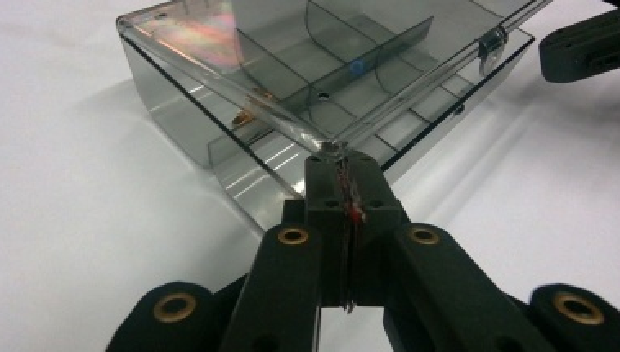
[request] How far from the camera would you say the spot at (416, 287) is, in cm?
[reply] 6.2 cm
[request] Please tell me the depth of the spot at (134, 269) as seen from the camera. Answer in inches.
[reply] 5.4 in
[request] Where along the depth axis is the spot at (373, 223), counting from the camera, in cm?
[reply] 7.8 cm
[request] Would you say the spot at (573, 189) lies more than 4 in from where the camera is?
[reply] Yep
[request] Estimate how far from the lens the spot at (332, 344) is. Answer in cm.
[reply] 13.2 cm
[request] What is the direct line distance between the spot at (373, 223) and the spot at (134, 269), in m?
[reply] 0.105 m
